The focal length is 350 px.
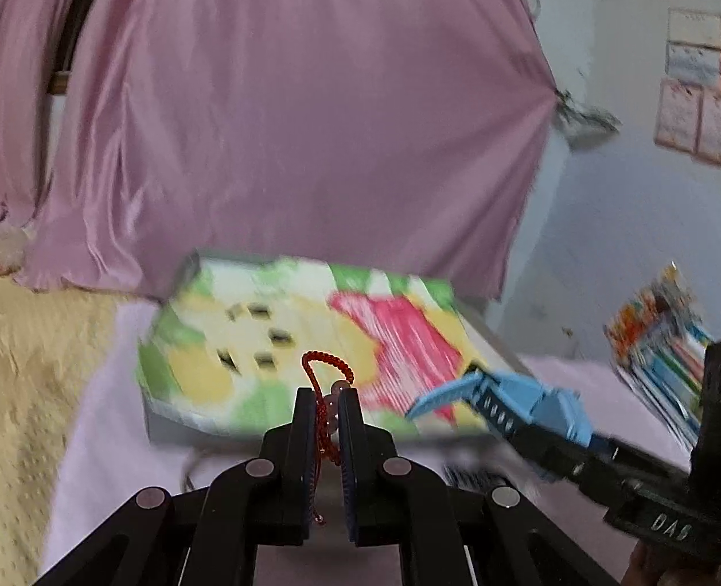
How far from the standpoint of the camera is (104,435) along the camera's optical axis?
0.161m

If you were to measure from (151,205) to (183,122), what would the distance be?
0.774 feet

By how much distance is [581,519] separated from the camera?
8.47 inches

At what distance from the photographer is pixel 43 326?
1.609ft

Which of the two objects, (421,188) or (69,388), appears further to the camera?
(421,188)

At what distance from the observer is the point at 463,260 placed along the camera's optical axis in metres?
1.228

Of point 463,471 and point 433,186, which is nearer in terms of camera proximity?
point 463,471

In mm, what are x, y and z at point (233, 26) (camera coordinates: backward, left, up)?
(-706, 316, 727)

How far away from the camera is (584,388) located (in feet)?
1.413

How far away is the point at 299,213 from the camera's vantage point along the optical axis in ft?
3.265

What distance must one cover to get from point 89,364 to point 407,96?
1.063 meters

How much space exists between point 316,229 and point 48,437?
87.0 cm

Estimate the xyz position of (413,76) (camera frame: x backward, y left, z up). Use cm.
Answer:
(-92.5, -17.7, 65.9)

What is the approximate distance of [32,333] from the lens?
0.471 metres

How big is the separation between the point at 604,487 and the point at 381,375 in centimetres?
22.8

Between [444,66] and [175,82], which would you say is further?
[444,66]

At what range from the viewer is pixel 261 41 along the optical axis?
2.484 feet
